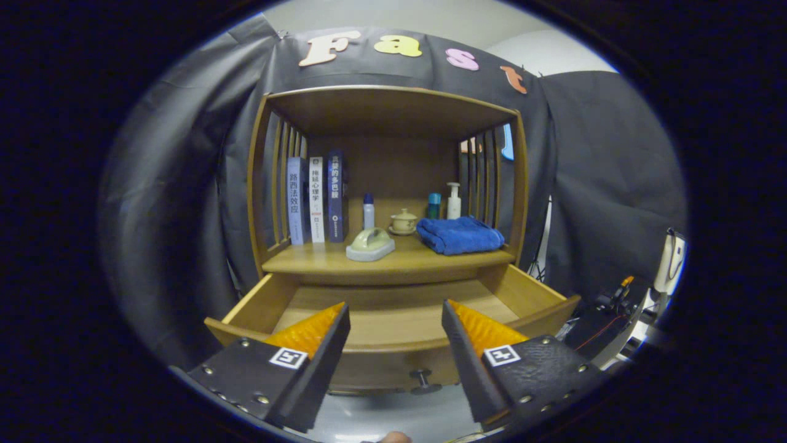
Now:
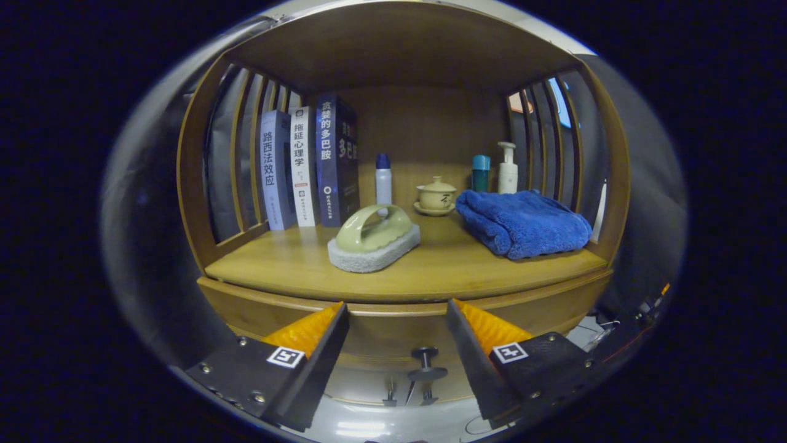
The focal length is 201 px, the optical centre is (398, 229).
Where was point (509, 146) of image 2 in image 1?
[455, 185]
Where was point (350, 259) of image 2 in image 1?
[360, 254]
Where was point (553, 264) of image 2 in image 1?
[472, 257]
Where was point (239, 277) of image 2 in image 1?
[293, 267]
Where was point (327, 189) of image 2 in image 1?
[335, 218]
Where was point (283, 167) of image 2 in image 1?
[302, 199]
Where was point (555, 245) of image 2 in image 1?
[471, 247]
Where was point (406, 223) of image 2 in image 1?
[387, 238]
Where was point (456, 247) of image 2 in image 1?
[416, 250]
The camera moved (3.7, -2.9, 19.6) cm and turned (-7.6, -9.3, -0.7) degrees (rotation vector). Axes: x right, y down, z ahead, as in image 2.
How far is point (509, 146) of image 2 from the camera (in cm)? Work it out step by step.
In image 1: (455, 185)
Lens distortion: too large to triangulate
Estimated depth ≈ 35.5 cm
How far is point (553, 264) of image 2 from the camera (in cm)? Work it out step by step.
In image 1: (472, 257)
Lens distortion: too large to triangulate
Estimated depth ≈ 18.4 cm
